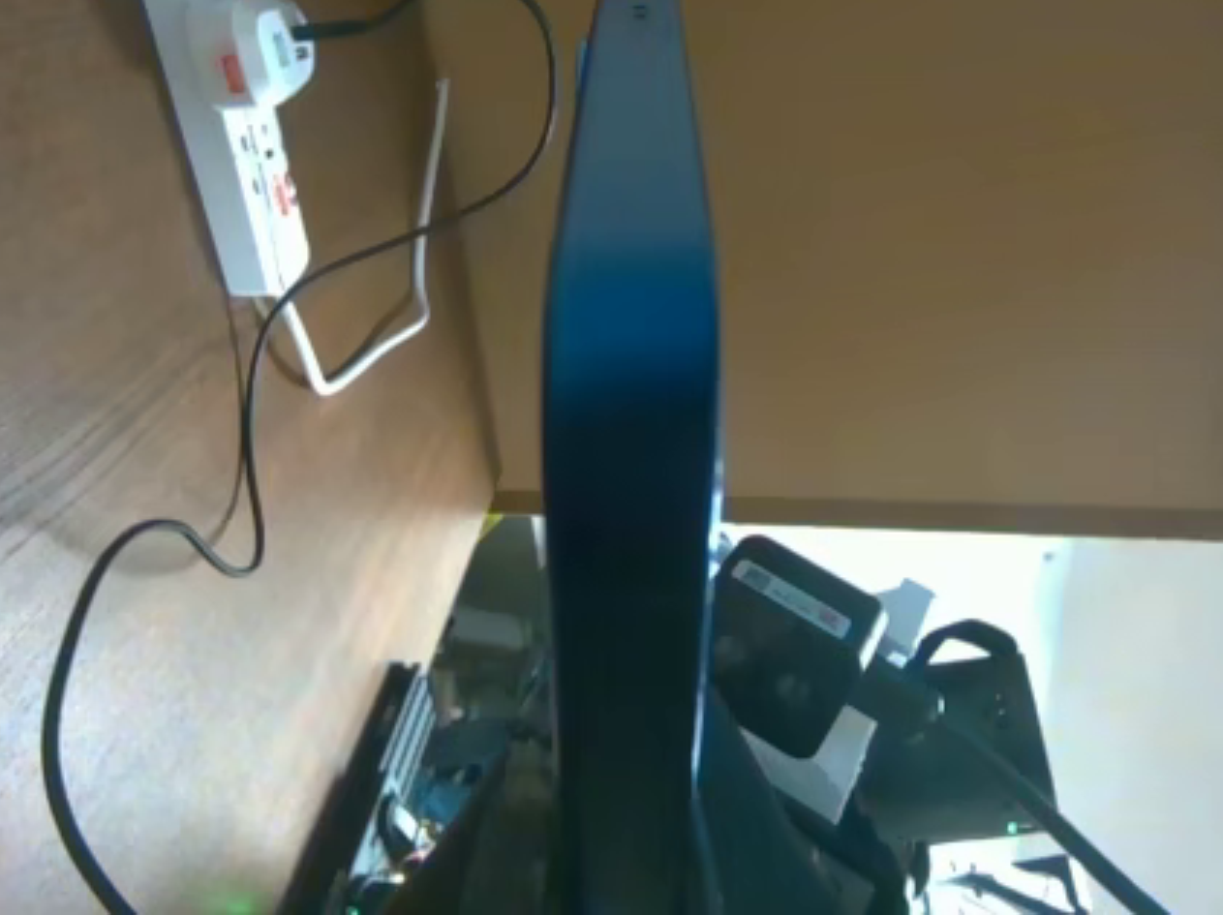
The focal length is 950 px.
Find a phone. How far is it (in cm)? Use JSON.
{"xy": [631, 306], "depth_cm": 5.6}
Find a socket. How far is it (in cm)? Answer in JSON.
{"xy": [259, 161], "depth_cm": 49.1}
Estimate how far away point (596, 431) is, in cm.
5.6
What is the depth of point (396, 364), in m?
0.743
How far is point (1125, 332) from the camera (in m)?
0.863
